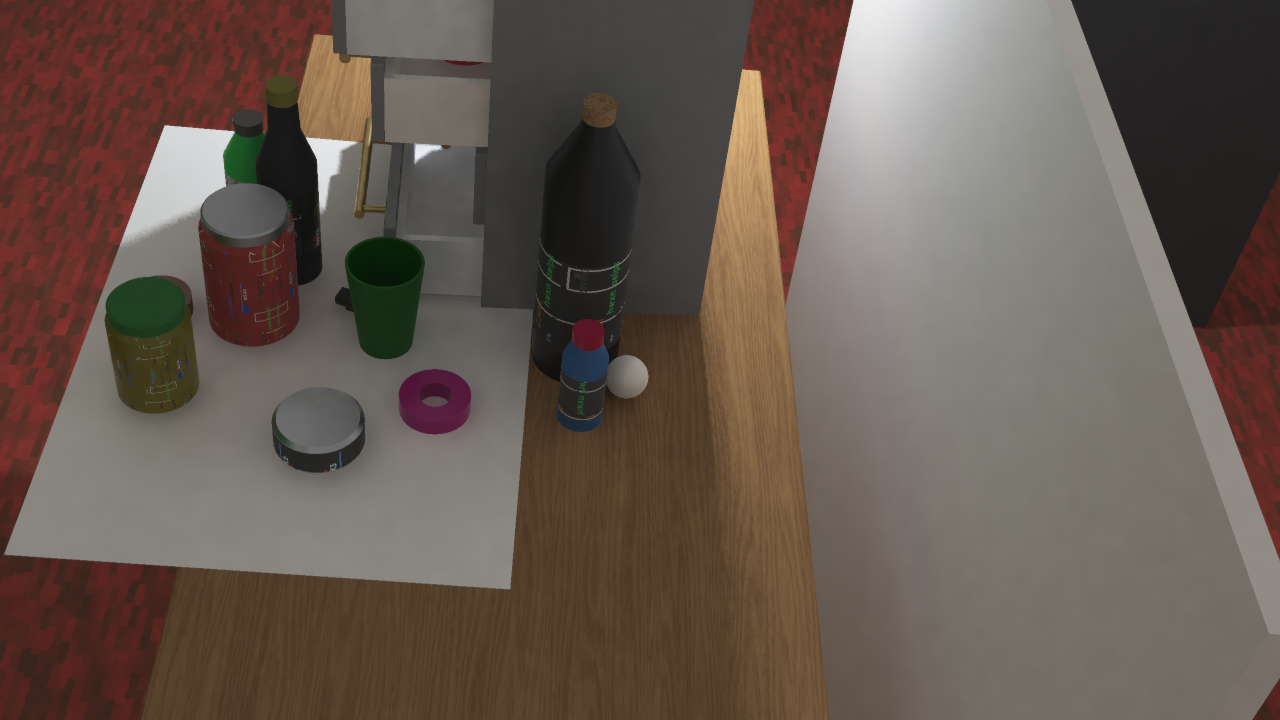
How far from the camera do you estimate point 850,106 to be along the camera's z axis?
1943 millimetres

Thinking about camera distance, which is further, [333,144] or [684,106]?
[333,144]

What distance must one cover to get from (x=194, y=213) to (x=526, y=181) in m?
0.41

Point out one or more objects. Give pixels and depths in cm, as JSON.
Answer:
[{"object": "can", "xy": [318, 429], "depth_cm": 146.6}, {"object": "ball", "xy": [627, 376], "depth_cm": 155.5}]

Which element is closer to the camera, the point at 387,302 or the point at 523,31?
the point at 523,31

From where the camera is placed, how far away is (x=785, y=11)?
3430 mm

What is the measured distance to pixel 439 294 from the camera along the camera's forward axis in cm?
166.5

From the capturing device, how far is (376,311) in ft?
5.03

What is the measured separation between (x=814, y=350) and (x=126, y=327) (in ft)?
3.09

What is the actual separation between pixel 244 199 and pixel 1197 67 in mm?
1560

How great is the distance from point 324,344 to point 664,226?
361 mm

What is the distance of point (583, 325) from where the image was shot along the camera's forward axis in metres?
1.49

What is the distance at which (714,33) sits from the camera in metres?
1.44

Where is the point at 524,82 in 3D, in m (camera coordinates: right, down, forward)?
(-0.106, -0.255, 1.464)

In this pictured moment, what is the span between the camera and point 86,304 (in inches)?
101.44

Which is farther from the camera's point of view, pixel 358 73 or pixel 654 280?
pixel 358 73

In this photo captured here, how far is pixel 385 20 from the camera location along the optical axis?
1423 mm

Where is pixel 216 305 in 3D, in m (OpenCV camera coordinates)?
(-0.413, -0.053, 1.549)
